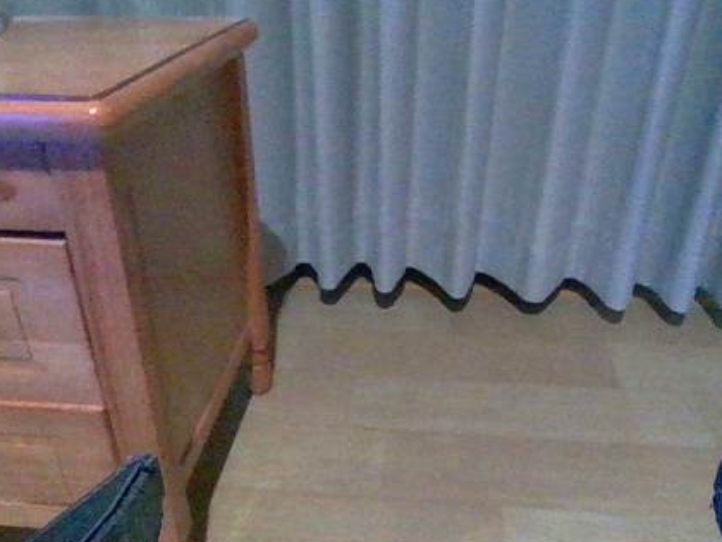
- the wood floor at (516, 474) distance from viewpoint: 843 millimeters
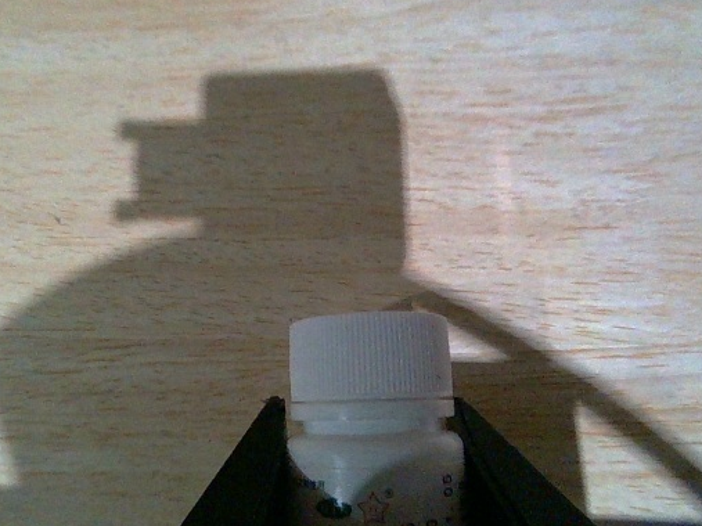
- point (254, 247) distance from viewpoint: 120 millimeters
